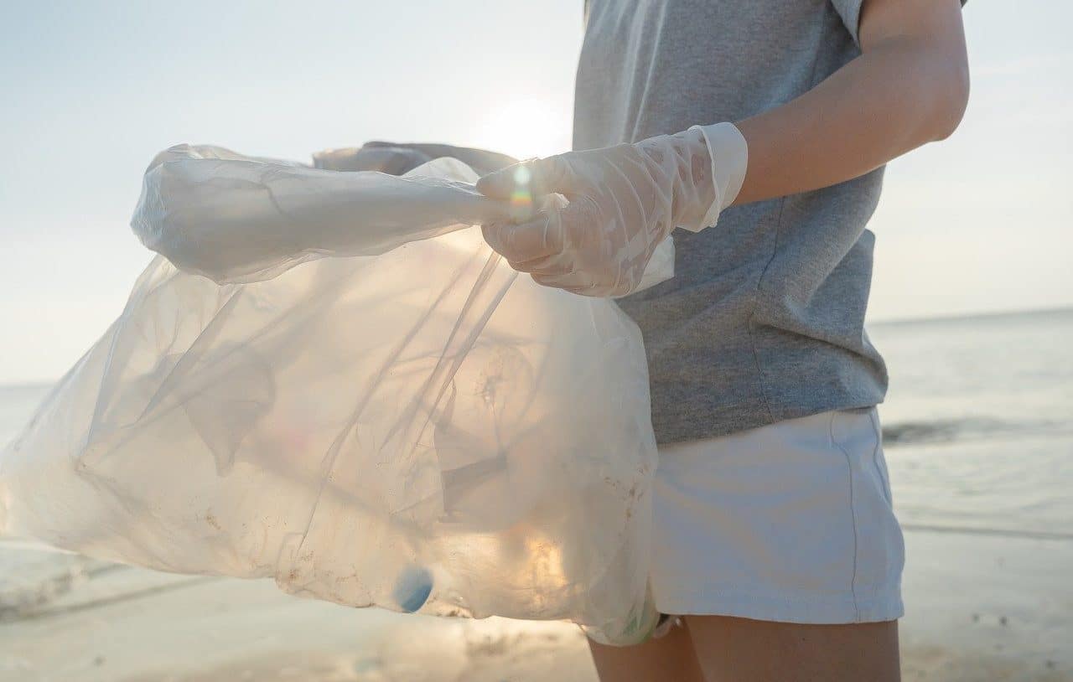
What is the depth value of point x=261, y=339?
Answer:
877 millimeters.
Looking at this photo, what's the depth of the white shorts?
Answer:
The white shorts sits about 941 millimeters away.
Give an estimate of the distance between point x=261, y=339 and the white latex glove seen at x=614, y=205.
Answer:
I get 269 millimeters.
Q: distance between the white shorts seen at x=779, y=524 and point x=875, y=130?
Answer:
About 301 millimeters, straight-line.
If I'm looking through this camera, how far away is the white latex glove?
Answer:
I'd say 818 millimeters.
What depth does the camera see point x=875, y=130 at?
Answer:
Roughly 869 millimeters from the viewpoint.
How far off is point x=427, y=408 from whoever took this picture?
Answer:
It's 877 millimeters away.
How far do you reckon point x=204, y=318 is from point x=427, y=408?
Answer:
~176 millimeters
